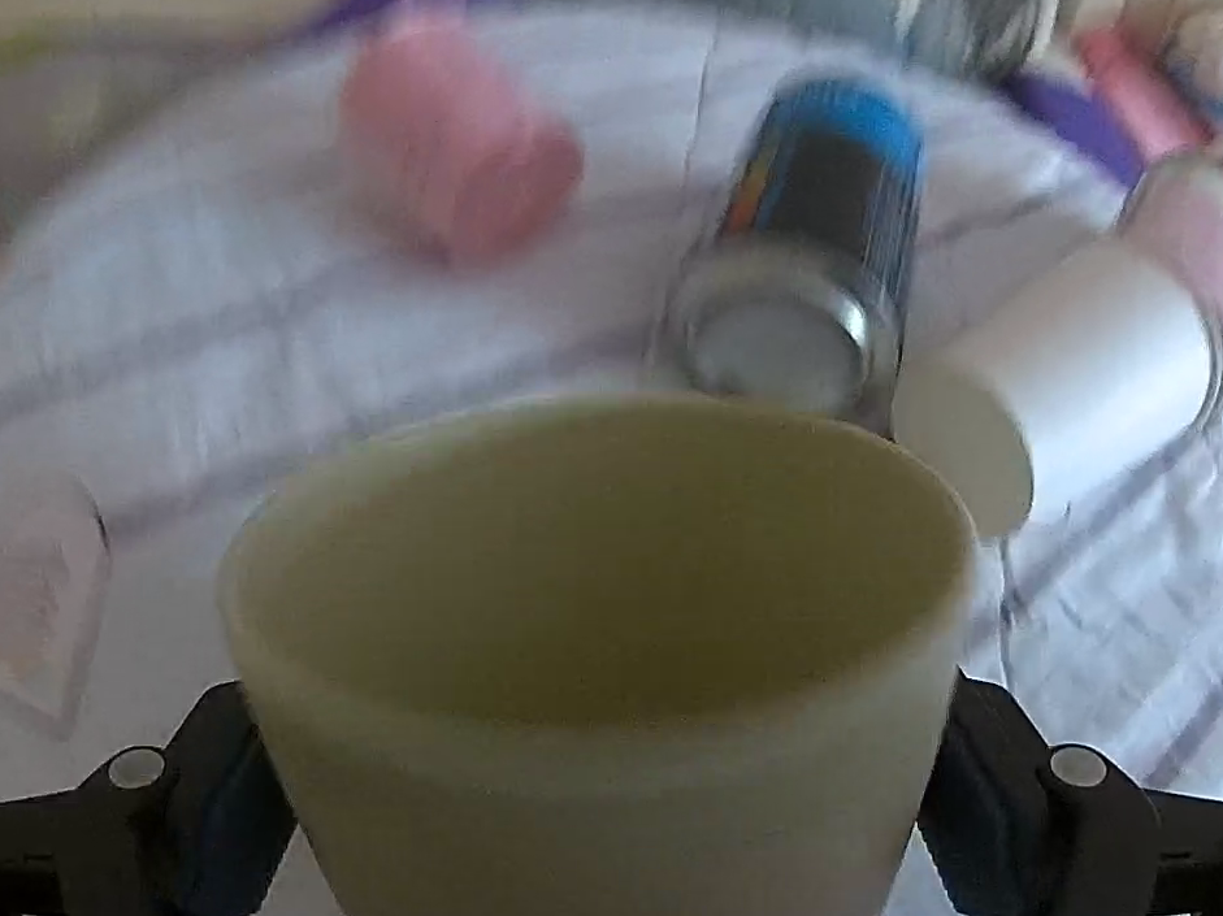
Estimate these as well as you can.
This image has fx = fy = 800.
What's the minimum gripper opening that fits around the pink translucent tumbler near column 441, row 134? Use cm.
about 5.6cm
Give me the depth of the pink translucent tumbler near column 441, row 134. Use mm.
about 226mm
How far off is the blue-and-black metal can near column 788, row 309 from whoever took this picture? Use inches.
about 7.7in
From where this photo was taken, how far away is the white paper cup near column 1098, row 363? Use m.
about 0.181m
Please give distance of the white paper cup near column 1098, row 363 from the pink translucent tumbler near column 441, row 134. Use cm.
about 19.6cm
